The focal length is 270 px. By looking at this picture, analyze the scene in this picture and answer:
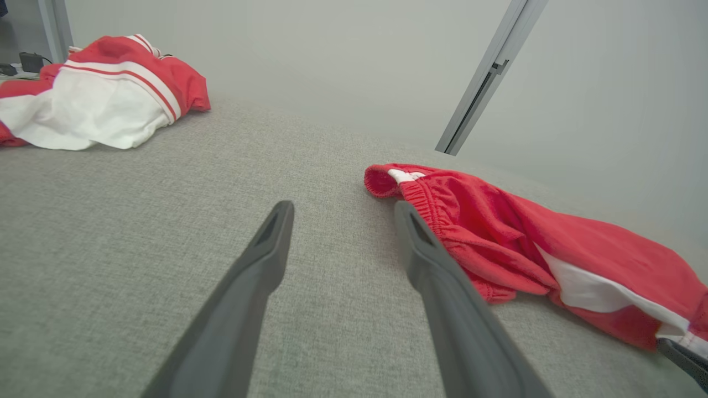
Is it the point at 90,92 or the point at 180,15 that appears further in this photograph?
the point at 180,15

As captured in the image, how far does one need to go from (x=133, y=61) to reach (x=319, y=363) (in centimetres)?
31.2

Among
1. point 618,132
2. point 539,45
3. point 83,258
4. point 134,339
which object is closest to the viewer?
point 134,339

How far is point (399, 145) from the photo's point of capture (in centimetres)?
38.4

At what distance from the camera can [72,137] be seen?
218 mm

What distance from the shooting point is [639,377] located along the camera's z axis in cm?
18.6

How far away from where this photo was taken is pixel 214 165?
24.1 cm

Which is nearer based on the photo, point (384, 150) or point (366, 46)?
point (384, 150)

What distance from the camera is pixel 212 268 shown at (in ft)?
0.544

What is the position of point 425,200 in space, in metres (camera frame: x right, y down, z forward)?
(0.048, 0.007, 0.182)

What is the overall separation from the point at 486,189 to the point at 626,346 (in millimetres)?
177

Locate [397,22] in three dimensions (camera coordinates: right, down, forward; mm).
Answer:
(96, -366, 582)

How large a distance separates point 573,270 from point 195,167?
0.992 ft

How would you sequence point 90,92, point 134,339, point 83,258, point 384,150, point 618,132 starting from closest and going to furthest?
point 134,339 → point 83,258 → point 90,92 → point 384,150 → point 618,132

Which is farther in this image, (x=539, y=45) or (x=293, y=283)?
(x=539, y=45)

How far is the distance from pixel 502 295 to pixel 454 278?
146 mm

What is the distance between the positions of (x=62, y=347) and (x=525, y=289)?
0.867ft

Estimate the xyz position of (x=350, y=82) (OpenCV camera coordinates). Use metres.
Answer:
(-0.007, -0.265, 0.660)

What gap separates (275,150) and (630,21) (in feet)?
2.577

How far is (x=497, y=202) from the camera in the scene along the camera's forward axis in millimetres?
202

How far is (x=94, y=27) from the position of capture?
625mm

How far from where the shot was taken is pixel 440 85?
2.134ft

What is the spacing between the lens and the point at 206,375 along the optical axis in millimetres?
51
